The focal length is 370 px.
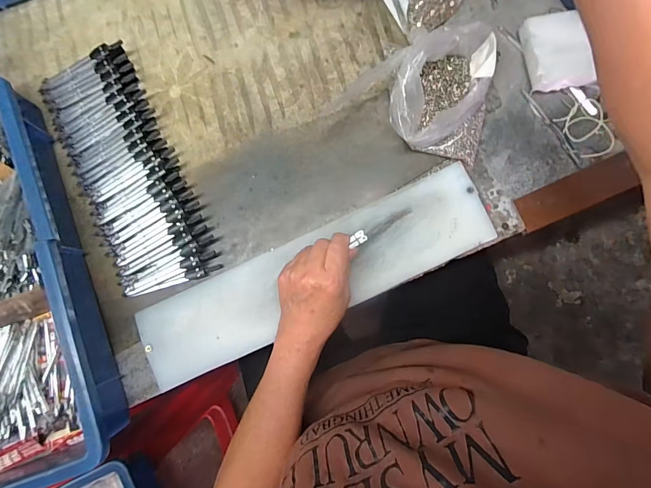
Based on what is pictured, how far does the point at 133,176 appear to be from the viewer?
42.5 cm

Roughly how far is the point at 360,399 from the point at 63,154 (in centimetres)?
44.4

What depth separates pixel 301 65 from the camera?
1.457 feet

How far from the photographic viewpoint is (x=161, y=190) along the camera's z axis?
1.376ft

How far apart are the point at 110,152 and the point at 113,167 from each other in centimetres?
1.8

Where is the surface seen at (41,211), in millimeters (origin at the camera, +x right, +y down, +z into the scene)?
(-281, -32, 367)

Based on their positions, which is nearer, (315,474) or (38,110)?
(315,474)

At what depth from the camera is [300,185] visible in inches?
16.82

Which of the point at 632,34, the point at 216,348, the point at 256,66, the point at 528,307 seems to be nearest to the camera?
the point at 632,34

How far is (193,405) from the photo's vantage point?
75.0 cm

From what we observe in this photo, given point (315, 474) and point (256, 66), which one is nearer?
point (315, 474)

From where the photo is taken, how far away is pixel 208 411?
0.807m

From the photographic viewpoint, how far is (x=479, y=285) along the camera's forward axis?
50.9 centimetres

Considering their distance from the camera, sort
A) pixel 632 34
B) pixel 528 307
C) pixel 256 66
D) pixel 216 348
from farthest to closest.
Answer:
pixel 528 307 > pixel 256 66 > pixel 216 348 > pixel 632 34

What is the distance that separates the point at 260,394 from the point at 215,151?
0.276 m

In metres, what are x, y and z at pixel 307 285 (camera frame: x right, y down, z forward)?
(-0.017, 0.039, 0.346)

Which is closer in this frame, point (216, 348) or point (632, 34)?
point (632, 34)

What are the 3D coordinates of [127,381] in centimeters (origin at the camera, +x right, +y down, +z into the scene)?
(-21.8, 15.2, 41.0)

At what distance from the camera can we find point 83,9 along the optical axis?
0.463 metres

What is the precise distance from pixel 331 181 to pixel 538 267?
797mm

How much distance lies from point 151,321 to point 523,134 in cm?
46.3

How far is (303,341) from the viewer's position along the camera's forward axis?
35.9cm

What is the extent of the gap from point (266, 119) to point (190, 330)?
0.256 metres
